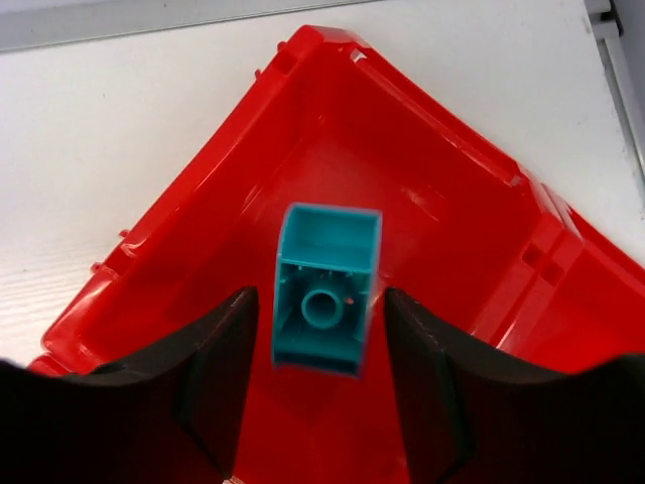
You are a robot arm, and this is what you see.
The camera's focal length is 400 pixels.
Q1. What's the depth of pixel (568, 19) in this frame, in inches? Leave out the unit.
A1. 9.8

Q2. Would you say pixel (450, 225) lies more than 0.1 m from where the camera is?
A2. Yes.

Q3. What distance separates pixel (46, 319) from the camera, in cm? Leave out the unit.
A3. 19.5

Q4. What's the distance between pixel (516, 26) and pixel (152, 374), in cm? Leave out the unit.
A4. 27.8

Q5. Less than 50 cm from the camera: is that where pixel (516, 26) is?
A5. Yes.

